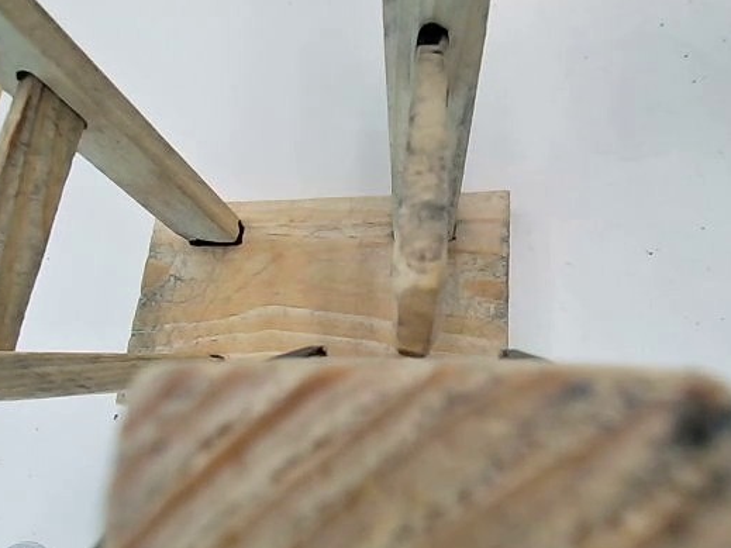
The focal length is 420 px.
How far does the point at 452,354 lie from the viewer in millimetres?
197

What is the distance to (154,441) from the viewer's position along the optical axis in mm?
62

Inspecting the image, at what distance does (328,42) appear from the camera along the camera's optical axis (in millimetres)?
330

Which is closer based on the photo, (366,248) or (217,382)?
(217,382)

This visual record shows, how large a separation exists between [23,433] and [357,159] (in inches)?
10.76

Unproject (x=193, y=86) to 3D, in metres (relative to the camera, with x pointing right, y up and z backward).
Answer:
(-0.125, 0.136, -0.343)

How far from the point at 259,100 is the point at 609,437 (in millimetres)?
325

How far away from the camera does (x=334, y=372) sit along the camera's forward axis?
73 mm

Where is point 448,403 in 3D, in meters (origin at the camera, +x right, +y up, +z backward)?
(0.013, -0.020, -0.064)

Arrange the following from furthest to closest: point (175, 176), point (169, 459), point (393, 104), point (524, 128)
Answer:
point (524, 128)
point (175, 176)
point (393, 104)
point (169, 459)

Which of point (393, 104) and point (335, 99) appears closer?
point (393, 104)

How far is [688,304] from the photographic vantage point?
216 millimetres

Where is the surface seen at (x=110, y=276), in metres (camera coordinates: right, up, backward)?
(-0.169, -0.003, -0.300)

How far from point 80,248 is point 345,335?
0.218 meters

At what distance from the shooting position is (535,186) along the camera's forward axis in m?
0.256

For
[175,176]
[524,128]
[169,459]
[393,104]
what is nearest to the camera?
[169,459]

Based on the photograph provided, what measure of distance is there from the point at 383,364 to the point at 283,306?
15.4cm

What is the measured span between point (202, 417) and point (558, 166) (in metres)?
0.255

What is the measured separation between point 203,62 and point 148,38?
0.194ft

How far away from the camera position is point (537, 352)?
223 millimetres

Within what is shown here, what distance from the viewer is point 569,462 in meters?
0.054

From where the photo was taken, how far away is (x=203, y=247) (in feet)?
0.800

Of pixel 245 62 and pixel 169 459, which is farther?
pixel 245 62
